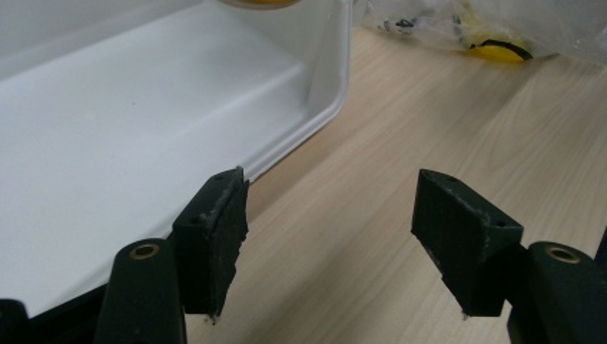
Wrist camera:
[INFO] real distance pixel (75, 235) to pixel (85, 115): 8.4 cm.
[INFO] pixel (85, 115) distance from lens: 20.2 cm.
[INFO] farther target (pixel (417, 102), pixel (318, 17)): Pixel (417, 102).
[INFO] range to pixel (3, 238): 15.7 cm.
